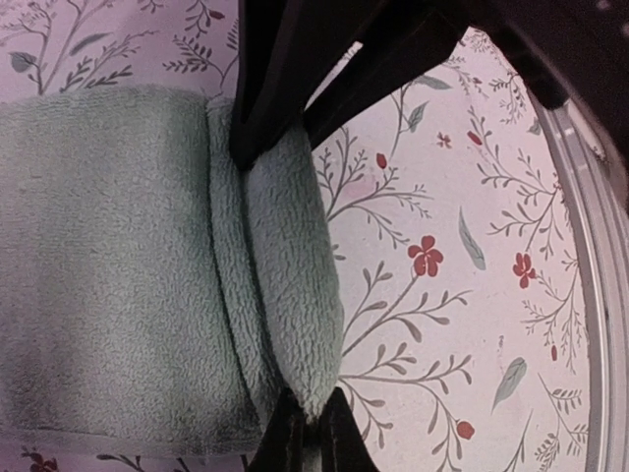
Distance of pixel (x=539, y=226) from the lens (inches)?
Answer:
6.4
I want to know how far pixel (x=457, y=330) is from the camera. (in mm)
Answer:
129
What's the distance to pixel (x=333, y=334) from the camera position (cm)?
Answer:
8.7
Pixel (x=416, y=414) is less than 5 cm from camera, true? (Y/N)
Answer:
N.
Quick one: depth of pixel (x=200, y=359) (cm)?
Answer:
9.4
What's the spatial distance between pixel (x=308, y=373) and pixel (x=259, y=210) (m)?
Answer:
0.049
